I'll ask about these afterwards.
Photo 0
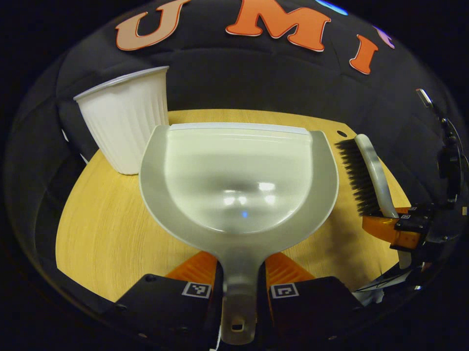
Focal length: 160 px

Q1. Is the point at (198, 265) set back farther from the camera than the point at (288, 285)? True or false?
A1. true

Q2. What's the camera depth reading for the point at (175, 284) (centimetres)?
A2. 6.2 cm

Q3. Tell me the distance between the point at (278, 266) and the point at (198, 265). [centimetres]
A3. 5.7 cm

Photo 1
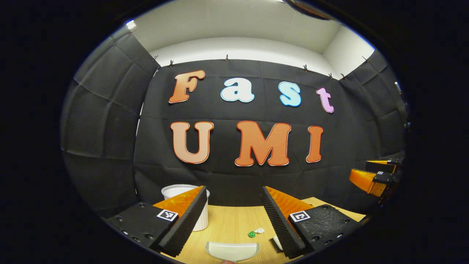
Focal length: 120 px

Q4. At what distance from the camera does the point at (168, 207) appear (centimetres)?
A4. 6.6 cm

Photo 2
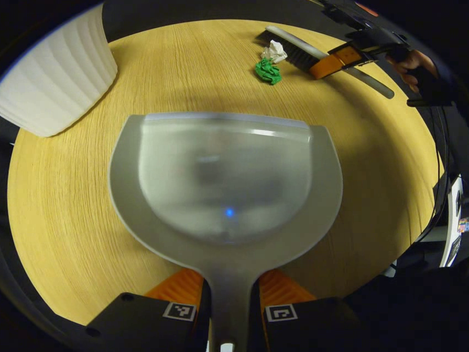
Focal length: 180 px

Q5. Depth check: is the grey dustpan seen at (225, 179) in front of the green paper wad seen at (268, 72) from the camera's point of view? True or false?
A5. true

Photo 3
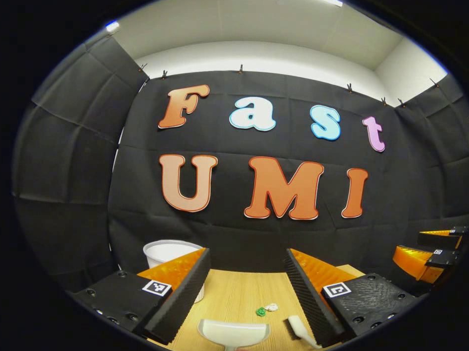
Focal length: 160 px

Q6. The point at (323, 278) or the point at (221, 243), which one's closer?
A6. the point at (323, 278)

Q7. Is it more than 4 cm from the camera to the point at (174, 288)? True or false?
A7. true

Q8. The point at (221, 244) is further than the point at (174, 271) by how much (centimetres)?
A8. 23.6 cm

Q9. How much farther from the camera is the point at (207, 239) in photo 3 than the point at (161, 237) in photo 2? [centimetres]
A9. 21.2 cm

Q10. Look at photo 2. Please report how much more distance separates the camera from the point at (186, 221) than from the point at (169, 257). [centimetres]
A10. 3.1 cm

